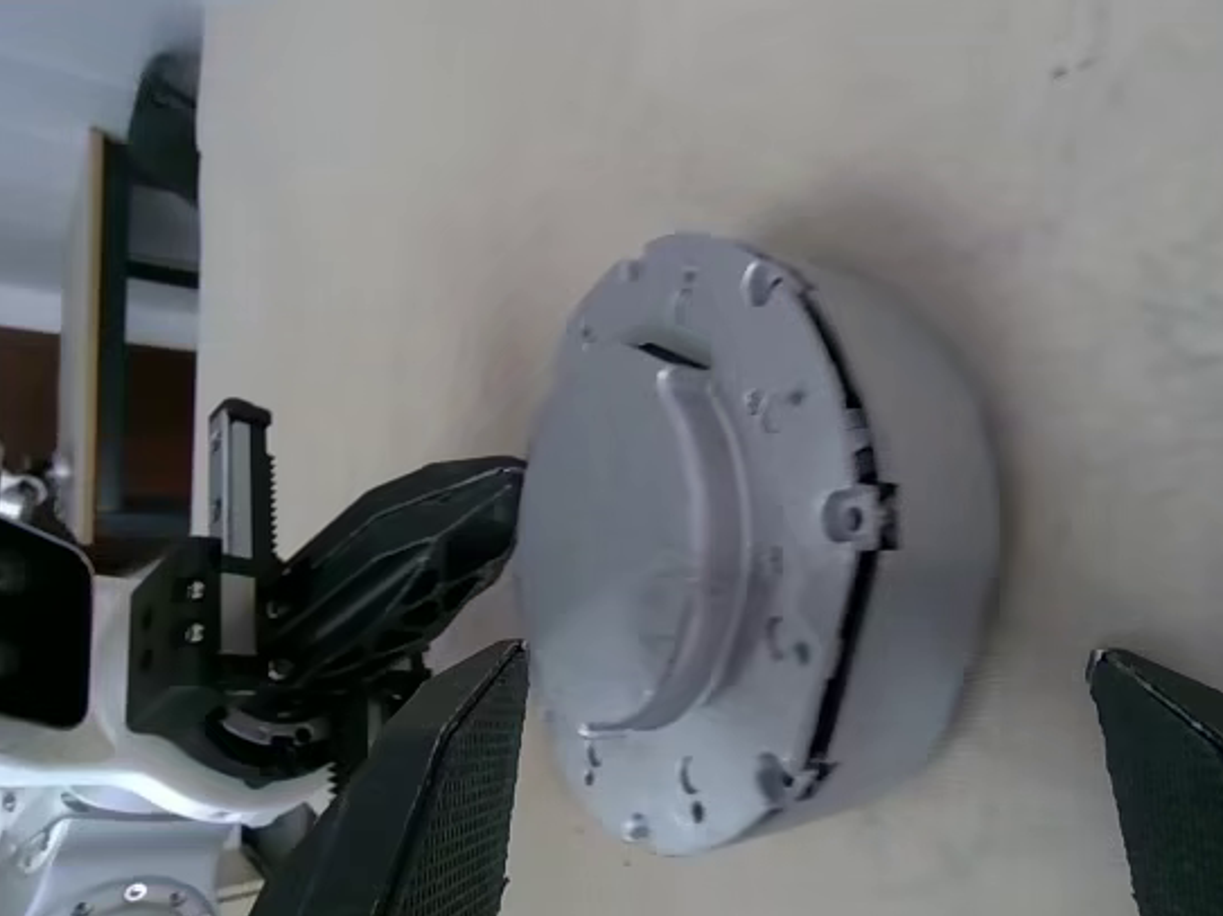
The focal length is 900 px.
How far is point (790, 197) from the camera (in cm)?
15.3
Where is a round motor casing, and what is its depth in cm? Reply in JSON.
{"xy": [759, 558], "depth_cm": 10.8}
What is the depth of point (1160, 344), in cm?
10.7
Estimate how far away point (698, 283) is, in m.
0.12
